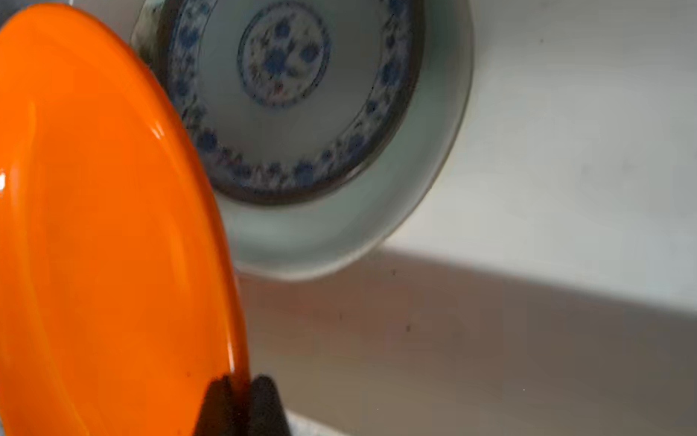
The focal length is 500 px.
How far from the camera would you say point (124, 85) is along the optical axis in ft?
0.317

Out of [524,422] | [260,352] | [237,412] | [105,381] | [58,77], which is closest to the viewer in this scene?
[237,412]

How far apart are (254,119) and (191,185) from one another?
182mm

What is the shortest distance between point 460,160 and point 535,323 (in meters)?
0.072

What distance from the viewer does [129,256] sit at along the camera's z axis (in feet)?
0.433

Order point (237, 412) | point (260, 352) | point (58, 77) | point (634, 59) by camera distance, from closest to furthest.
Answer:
point (237, 412), point (58, 77), point (634, 59), point (260, 352)

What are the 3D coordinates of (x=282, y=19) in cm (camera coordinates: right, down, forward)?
(-3.5, -9.9, 25.3)

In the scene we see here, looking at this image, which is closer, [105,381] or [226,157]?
[105,381]

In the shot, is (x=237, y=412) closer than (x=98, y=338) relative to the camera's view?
Yes

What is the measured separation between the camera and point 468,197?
256mm

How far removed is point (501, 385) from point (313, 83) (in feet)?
0.505

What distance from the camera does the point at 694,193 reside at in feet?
0.759

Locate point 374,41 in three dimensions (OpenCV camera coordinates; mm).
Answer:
(11, -79, 236)

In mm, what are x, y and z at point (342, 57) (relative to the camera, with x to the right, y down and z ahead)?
(-4, -74, 242)

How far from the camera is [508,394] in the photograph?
0.257 metres

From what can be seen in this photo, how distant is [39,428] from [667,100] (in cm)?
26.0

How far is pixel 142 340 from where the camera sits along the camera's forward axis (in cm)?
13.4

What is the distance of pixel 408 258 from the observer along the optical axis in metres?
0.266

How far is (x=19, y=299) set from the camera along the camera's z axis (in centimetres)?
15.5

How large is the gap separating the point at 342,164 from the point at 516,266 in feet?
0.286

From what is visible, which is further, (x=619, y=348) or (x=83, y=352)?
(x=619, y=348)

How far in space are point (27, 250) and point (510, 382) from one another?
0.209m

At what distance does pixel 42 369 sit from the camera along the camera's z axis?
154 mm
